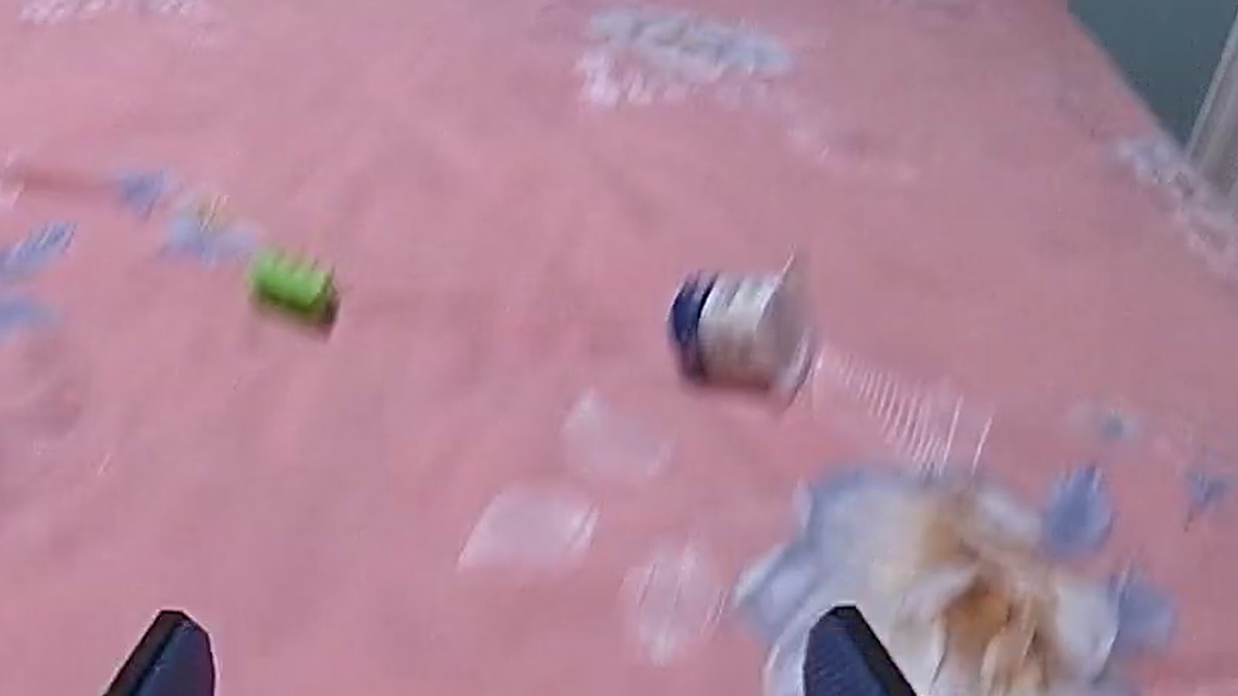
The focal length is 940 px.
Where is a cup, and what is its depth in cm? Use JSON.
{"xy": [740, 325], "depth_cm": 45.0}
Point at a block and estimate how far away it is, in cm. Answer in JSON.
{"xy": [296, 288], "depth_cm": 47.7}
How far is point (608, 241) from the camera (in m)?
0.572
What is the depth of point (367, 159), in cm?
62.7
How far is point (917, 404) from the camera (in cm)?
46.7
